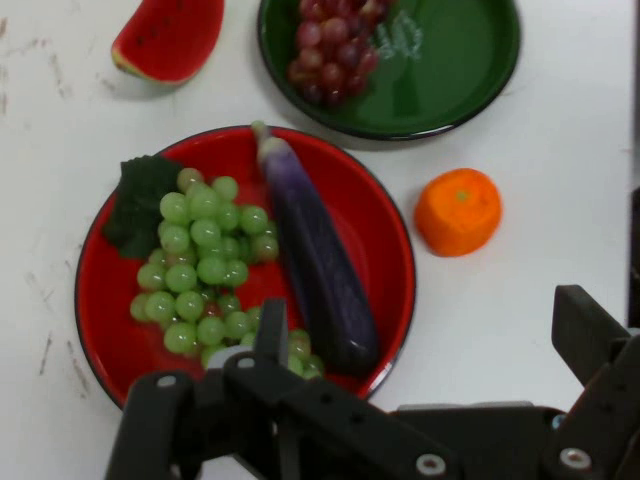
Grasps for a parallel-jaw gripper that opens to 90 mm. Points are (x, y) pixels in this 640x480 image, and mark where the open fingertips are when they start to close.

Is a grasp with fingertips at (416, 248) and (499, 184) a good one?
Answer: Yes

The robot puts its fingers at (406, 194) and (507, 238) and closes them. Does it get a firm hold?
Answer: Yes

